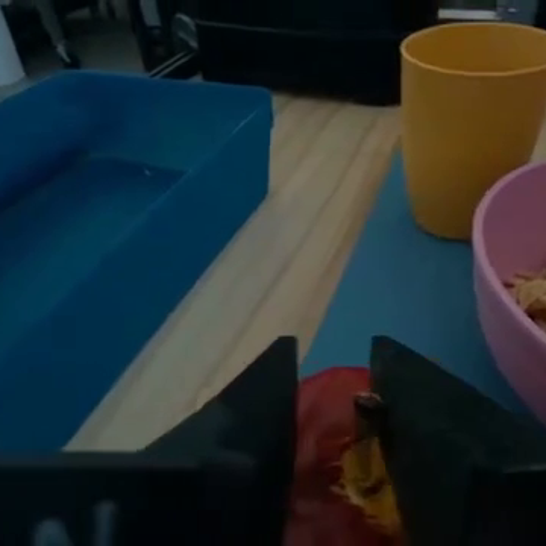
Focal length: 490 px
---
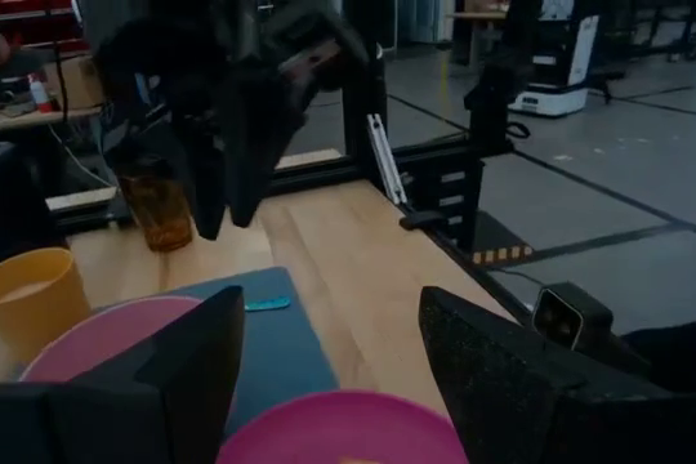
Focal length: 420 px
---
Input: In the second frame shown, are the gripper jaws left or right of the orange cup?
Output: Right
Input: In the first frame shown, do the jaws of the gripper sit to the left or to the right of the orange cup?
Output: Left
